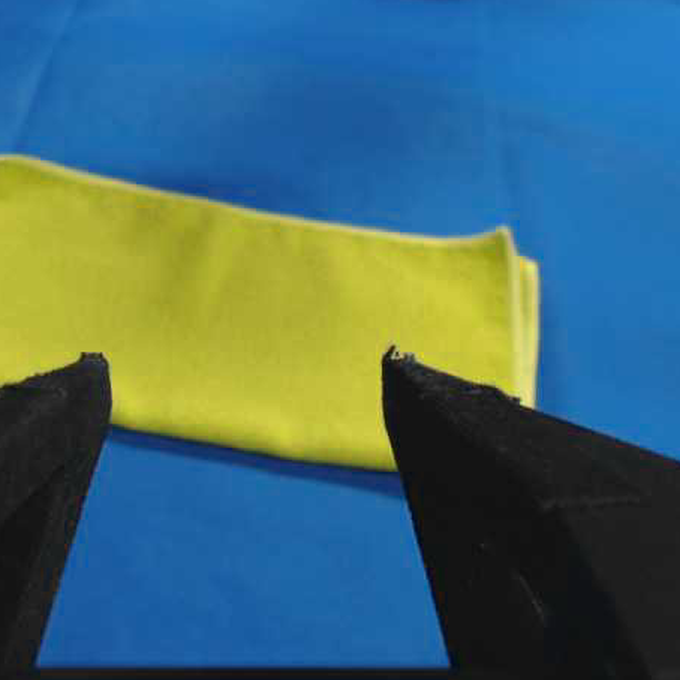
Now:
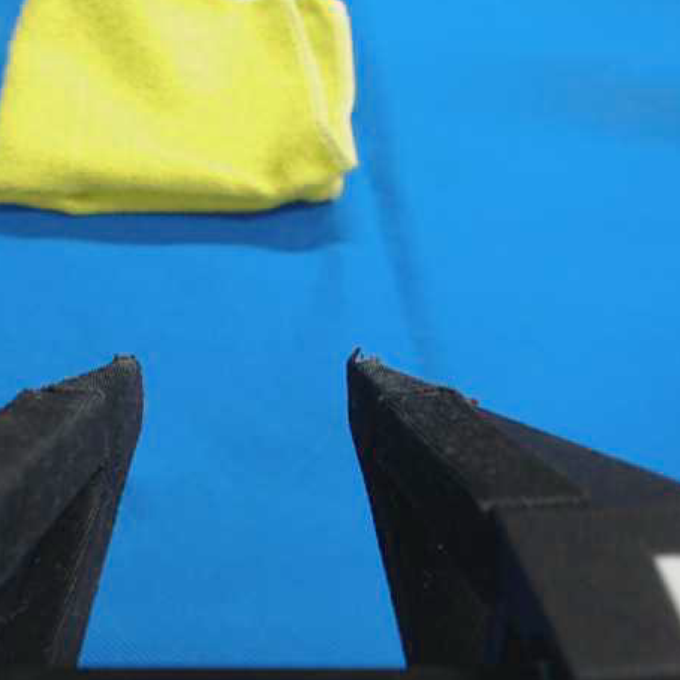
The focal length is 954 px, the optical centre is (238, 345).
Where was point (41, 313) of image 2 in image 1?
[192, 589]
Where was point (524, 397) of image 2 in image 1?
out of view
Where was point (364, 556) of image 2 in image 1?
out of view
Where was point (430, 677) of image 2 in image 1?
on the gripper
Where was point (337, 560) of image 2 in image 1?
out of view
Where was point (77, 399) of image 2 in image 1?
on the gripper
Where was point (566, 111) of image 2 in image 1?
out of view
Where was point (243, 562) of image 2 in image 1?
out of view
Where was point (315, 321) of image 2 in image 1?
hidden
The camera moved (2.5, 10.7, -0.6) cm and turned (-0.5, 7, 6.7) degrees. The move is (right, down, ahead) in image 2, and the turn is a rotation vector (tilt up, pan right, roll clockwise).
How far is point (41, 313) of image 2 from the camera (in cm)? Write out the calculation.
In image 1: (192, 589)
Lens distortion: small
Corrected for the turn = (192, 589) rotated by (0.5, -7, -6.7) degrees = (103, 594)
Parallax in y = 594 - 313 = 281 px
Pixels from centre = 594 - 345 = 249 px
Depth = (focal length * move down - pixels from centre * move ahead) / parallax = (954 * 10.7 - 249 * (-0.6)) / 281 = (10207.8 - (-149.4)) / 281 = 10357.2 / 281 = 36.9 cm
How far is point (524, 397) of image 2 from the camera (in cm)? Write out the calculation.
In image 1: out of view, so can't triangulate
Depth by eye: about 35.4 cm
